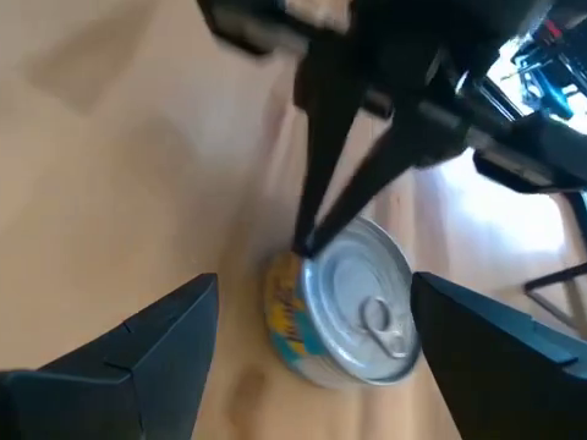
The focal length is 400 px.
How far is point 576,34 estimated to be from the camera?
1.869m

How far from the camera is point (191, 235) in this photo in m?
0.189

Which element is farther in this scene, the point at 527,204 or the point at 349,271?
the point at 527,204

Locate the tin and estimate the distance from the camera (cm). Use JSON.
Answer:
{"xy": [355, 307], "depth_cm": 19.2}

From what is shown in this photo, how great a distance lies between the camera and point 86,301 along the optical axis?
14.9cm

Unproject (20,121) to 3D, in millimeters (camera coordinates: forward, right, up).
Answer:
(162, -114, 41)

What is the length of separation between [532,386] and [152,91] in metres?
0.212

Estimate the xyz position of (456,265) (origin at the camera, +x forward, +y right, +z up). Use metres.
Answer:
(0.329, 0.134, -0.038)

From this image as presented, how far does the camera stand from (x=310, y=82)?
0.553ft

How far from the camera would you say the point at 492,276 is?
36.0cm

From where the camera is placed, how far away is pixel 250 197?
0.732 ft

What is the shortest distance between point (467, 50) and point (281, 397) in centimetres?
16.7

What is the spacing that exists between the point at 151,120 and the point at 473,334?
0.182 m

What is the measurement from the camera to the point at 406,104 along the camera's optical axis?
0.529ft

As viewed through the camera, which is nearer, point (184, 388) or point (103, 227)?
point (184, 388)

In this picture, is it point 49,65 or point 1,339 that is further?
point 49,65

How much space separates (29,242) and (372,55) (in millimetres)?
151

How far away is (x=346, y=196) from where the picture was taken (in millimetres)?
174
